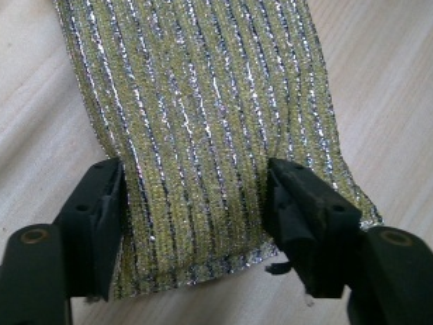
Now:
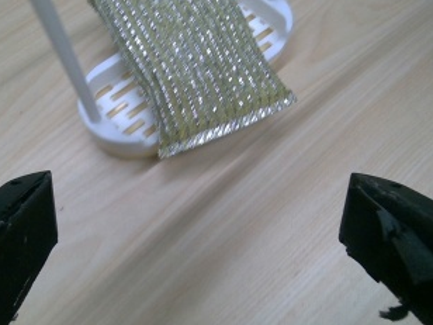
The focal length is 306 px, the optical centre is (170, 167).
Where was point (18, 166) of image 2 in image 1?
out of view
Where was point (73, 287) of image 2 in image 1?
out of view
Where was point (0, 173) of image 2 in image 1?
out of view
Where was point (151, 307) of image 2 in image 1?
out of view
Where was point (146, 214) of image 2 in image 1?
out of view
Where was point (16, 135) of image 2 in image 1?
out of view
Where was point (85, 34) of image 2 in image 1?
out of view
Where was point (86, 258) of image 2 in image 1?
out of view
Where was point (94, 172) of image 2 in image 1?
out of view
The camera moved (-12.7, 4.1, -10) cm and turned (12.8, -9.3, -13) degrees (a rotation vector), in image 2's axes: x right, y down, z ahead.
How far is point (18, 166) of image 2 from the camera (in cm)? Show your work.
In image 1: out of view, so can't triangulate
Estimated depth ≈ 20.3 cm
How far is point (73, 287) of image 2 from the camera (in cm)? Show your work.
In image 1: out of view, so can't triangulate
Estimated depth ≈ 17.9 cm
